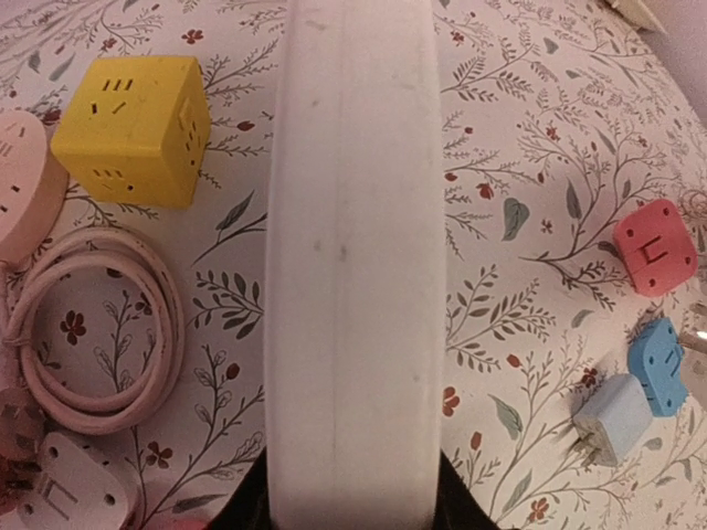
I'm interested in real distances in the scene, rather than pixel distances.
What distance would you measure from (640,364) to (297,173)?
0.849ft

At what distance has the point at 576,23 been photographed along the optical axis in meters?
0.335

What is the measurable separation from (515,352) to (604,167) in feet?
0.610

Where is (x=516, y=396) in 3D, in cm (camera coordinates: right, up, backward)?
(9.3, -7.6, -18.7)

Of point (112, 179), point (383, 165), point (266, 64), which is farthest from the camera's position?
point (266, 64)

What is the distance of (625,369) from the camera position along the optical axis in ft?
0.672

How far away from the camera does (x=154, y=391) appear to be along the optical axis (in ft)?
0.484

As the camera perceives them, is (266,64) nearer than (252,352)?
No

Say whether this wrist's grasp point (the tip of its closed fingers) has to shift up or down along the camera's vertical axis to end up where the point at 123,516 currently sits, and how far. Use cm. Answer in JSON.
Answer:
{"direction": "down", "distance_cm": 6.5}

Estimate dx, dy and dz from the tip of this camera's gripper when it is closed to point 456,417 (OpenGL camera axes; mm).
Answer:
(55, -30, -85)

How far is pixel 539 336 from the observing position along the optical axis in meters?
0.201

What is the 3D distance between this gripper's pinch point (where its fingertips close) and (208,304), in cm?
11.2

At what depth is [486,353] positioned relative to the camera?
192 mm

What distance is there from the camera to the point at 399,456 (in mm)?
55

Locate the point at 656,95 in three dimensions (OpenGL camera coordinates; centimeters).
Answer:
(38.0, 20.5, -32.9)

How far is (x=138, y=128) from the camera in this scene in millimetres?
134

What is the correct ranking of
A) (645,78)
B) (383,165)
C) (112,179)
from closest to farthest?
(383,165)
(112,179)
(645,78)

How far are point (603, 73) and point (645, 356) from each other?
0.300m

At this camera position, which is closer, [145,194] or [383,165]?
[383,165]

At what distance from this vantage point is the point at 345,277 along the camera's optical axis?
5.8 cm

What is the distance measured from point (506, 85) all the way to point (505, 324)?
191mm

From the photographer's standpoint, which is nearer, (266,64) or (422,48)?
(422,48)

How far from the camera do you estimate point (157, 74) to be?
143 mm

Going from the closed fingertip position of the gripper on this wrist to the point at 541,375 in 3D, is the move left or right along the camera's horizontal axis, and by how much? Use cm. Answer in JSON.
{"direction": "right", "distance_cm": 11.1}

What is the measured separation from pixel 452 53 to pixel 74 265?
0.298 metres

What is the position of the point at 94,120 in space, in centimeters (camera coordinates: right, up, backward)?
(-11.3, 6.1, -13.2)

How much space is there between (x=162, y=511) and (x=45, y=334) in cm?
11.0
